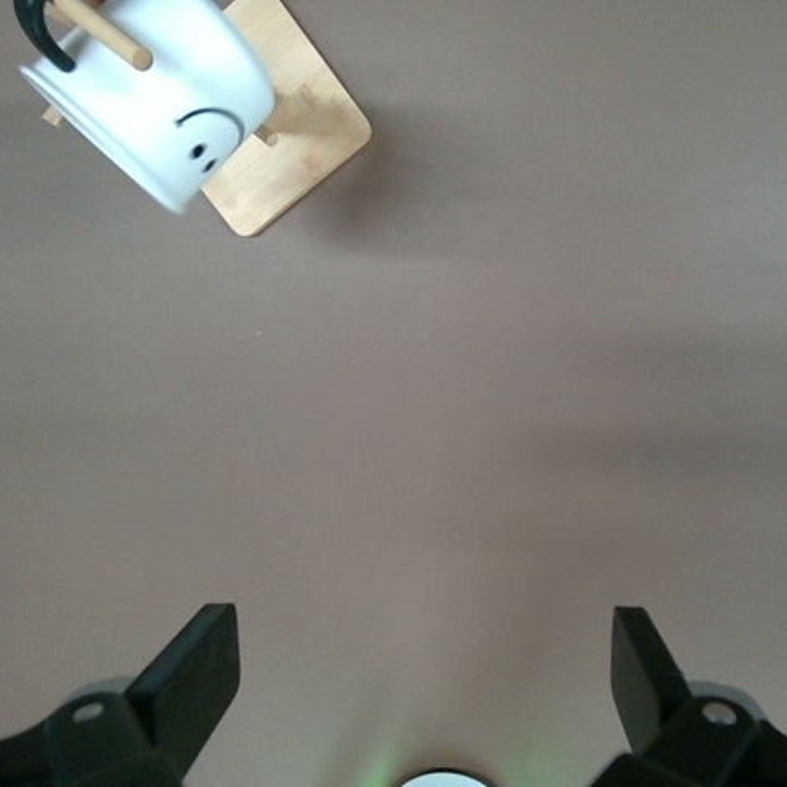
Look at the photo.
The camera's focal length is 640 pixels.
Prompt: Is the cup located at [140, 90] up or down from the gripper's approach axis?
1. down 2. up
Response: 2

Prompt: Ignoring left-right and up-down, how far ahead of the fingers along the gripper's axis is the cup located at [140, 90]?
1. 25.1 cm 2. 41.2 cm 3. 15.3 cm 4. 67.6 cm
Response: 3

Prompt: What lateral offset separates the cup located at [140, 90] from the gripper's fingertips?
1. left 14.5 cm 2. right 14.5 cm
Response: 1

